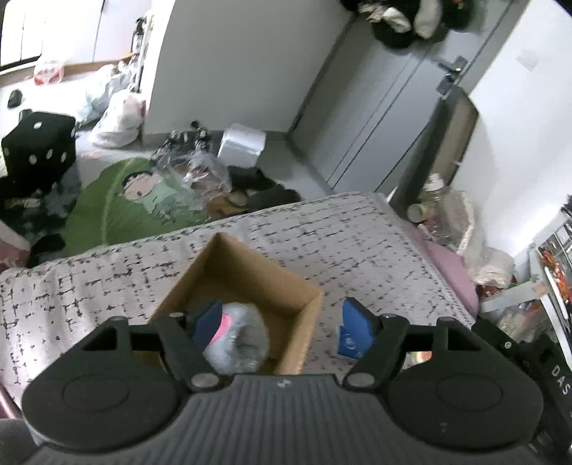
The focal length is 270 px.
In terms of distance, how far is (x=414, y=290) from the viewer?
1.714 ft

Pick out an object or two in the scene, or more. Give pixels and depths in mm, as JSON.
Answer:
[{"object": "cardboard box", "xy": [250, 285], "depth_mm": 355}, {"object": "grey plush", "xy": [237, 338], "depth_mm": 261}, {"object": "bed", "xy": [358, 232], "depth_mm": 566}]

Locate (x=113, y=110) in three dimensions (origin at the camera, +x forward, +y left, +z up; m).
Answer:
(0.931, 0.773, 0.585)

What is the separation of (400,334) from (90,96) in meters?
1.503

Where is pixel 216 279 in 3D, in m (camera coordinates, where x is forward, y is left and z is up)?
(0.367, 0.094, -0.058)

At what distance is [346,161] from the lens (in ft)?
4.458

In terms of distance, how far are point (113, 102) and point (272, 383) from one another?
4.342 ft

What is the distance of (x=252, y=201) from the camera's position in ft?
3.759

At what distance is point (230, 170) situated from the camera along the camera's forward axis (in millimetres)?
1184

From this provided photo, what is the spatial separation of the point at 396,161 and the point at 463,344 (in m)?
1.232

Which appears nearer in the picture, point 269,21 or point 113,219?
point 113,219

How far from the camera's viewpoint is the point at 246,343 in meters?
0.270

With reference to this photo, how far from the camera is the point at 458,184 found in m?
0.928

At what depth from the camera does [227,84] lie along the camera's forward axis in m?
1.124

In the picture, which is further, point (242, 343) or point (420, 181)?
point (420, 181)

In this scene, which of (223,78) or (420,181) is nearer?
(420,181)

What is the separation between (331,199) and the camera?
0.605m

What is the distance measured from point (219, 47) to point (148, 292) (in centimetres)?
110.8
